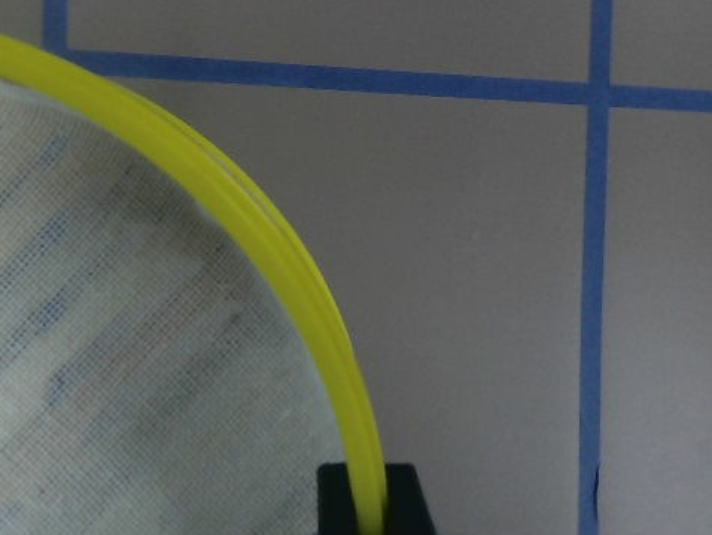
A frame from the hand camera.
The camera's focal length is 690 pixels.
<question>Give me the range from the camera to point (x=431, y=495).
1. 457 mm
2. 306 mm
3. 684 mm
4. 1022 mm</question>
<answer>2.</answer>
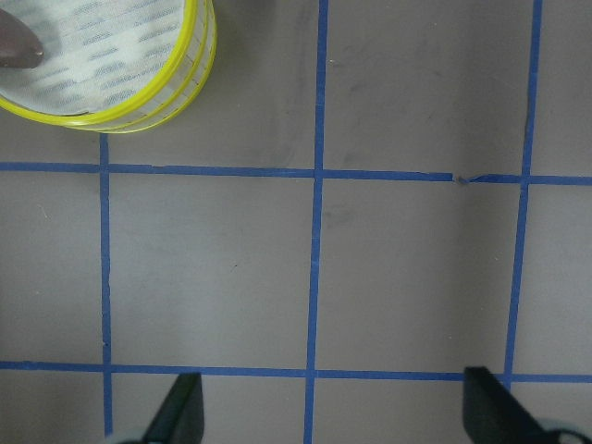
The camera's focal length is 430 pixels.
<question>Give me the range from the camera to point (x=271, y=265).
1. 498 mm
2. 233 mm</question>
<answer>1.</answer>
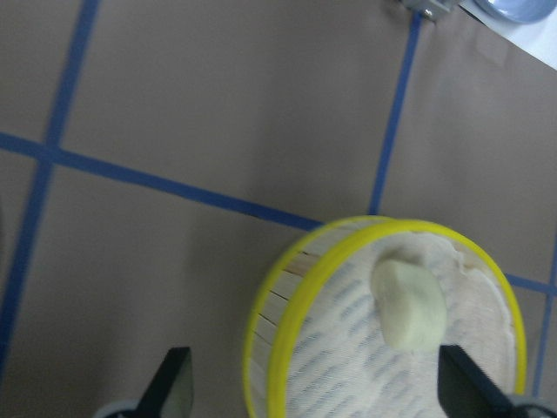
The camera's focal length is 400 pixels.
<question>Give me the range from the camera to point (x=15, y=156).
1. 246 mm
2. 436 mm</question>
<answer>1.</answer>
